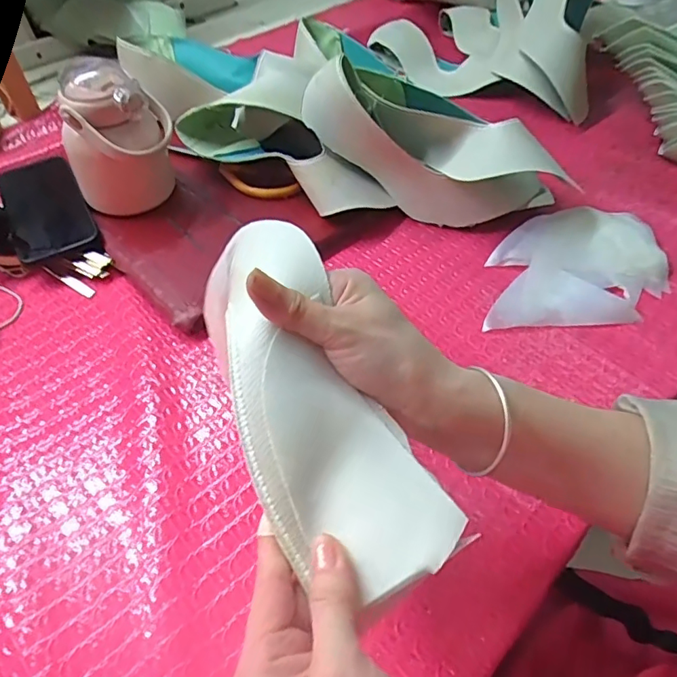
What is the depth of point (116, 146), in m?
0.469
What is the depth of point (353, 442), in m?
0.238
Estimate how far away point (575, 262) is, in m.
0.497
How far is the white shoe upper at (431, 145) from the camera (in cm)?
52.6
